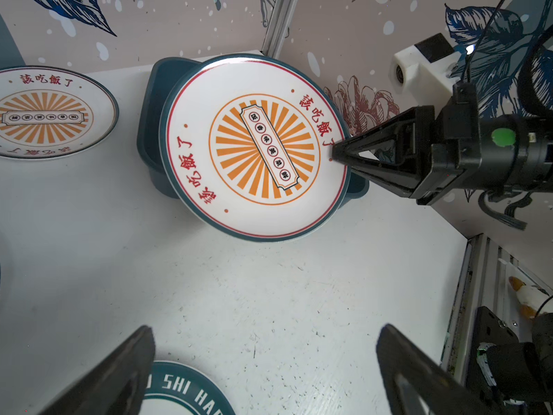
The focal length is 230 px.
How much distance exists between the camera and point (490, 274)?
0.51 m

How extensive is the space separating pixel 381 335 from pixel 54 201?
0.36 metres

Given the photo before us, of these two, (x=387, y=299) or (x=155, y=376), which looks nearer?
(x=155, y=376)

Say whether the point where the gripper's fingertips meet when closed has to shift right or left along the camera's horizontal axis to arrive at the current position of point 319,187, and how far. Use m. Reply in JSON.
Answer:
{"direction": "right", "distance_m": 0.048}

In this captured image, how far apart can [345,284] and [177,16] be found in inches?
22.57

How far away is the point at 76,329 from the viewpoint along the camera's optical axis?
0.22m

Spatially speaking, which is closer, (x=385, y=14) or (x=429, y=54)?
(x=429, y=54)

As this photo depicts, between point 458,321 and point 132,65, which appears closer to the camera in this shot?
point 458,321

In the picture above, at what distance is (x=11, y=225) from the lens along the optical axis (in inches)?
9.39

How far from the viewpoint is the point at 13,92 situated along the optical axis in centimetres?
30.9

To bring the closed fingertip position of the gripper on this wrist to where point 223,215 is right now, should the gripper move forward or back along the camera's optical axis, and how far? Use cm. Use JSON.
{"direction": "forward", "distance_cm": 9.6}

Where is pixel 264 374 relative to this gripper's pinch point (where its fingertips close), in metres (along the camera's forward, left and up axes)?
(0.167, 0.009, -0.124)

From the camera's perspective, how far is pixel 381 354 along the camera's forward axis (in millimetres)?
96

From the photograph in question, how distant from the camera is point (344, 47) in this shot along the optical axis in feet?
1.90

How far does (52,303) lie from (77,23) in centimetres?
39.9

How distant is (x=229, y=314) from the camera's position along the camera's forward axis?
279 millimetres

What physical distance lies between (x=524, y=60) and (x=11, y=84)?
0.81m

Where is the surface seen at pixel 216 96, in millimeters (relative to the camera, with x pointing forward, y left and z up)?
(219, 58, 100)

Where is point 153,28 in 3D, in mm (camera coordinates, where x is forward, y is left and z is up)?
(440, 243, 331)

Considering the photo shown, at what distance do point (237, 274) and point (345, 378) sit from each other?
0.580 feet

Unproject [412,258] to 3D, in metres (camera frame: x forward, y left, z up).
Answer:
(0.449, -0.250, -0.088)

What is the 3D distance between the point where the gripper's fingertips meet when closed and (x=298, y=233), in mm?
114

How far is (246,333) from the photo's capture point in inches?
10.86

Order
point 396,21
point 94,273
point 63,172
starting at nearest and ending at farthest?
point 94,273
point 63,172
point 396,21

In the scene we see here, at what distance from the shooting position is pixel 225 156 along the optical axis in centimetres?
21.1

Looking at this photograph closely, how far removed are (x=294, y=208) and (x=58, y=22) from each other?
1.493 feet

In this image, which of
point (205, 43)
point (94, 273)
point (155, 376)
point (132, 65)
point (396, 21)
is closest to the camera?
point (155, 376)
